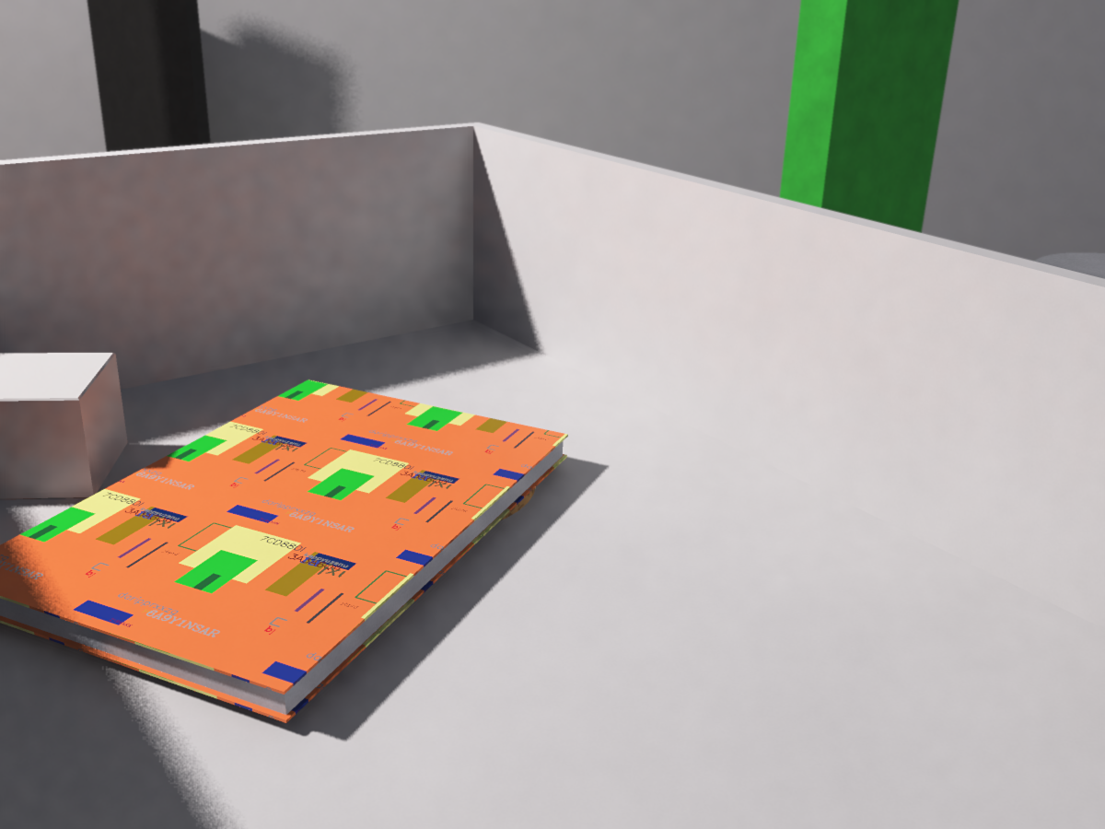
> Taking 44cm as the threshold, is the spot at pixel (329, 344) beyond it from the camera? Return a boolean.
true
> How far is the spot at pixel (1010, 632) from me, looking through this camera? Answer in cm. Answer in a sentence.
The image puts the spot at pixel (1010, 632) at a depth of 38.3cm.
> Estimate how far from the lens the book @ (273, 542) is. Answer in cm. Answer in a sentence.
Measured from the camera, the book @ (273, 542) is 39.6cm away.
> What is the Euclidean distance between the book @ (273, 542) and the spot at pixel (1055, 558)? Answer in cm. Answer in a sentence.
Going straight from the book @ (273, 542) to the spot at pixel (1055, 558) covers 28.1cm.
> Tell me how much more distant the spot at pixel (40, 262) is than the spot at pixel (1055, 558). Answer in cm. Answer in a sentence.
From the camera, the spot at pixel (40, 262) is more distant than the spot at pixel (1055, 558) by 12.3cm.
